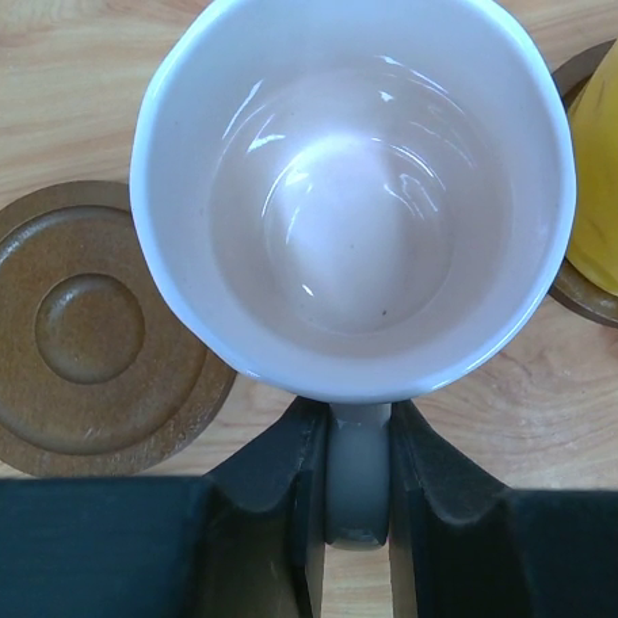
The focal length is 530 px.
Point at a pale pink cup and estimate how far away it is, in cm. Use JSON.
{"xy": [354, 203], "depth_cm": 13.6}
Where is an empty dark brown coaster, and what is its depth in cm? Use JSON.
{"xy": [68, 325], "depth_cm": 19.4}
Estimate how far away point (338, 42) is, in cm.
11.5
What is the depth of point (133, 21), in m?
0.207
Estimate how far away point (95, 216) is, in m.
0.192
